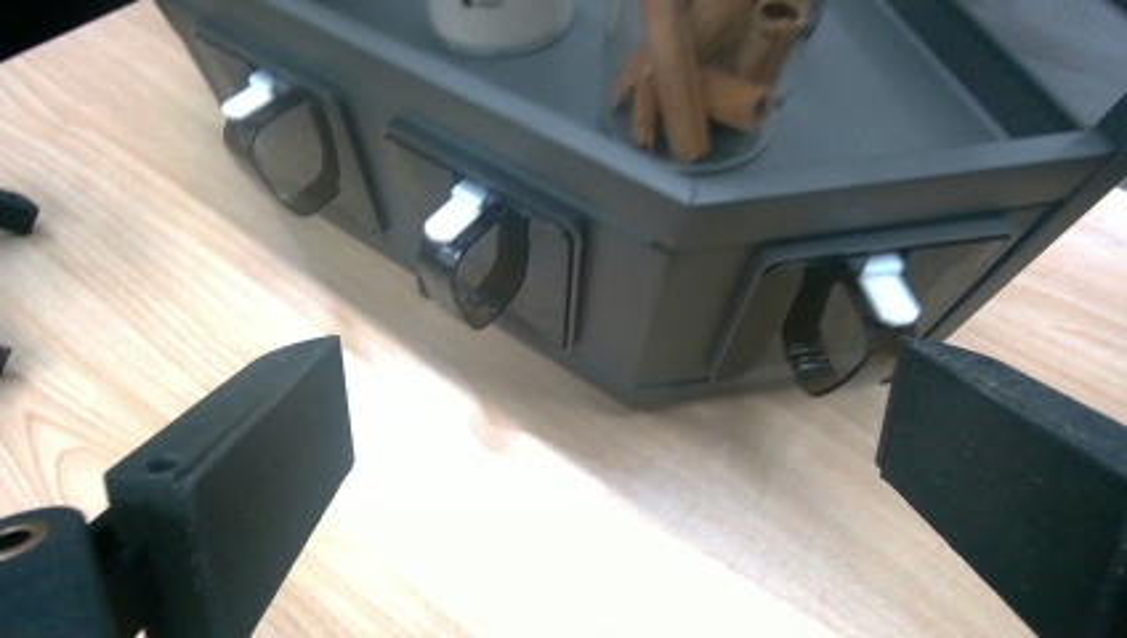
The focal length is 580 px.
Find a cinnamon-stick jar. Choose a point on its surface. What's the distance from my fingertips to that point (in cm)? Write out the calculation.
Where the fingertips would meet: pixel (607, 352), depth ~ 11.2 cm
Cinnamon-stick jar: pixel (705, 73), depth ~ 15.9 cm
Forward = object depth - fingertip depth = 15.9 - 11.2 = 4.7 cm
Right of the fingertips ~ 3.1 cm
Down from the fingertips ~ -7.4 cm
Total distance = sqrt(forward**2 + right**2 + down**2) = sqrt(4.7**2 + 3.1**2 + (-7.4)**2) = 9.3 cm
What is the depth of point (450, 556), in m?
0.21
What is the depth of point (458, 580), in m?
0.21
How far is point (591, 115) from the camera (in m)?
0.19
